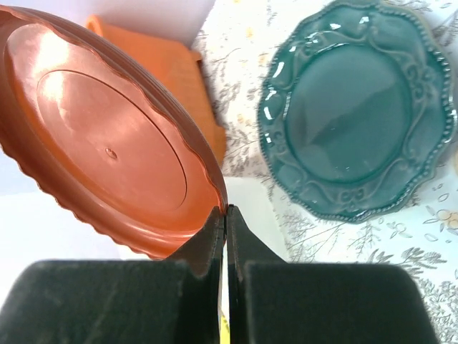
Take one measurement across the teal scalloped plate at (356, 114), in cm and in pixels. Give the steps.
Real size: about 19.3 cm
Edge pixels: (279, 184), (432, 36)
Size in pixels = sqrt((432 - 279)^2 + (184 - 36)^2) = 213 px
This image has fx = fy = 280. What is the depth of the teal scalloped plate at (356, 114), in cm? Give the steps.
Distance from the camera = focal length * real size / size in pixels = 280 * 19.3 / 213 = 25.4 cm
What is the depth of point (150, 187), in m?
0.177
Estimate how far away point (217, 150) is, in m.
0.446
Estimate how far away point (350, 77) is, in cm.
26.5
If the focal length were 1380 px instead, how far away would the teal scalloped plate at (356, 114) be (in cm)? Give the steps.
Distance from the camera = focal length * real size / size in pixels = 1380 * 19.3 / 213 = 125.0 cm
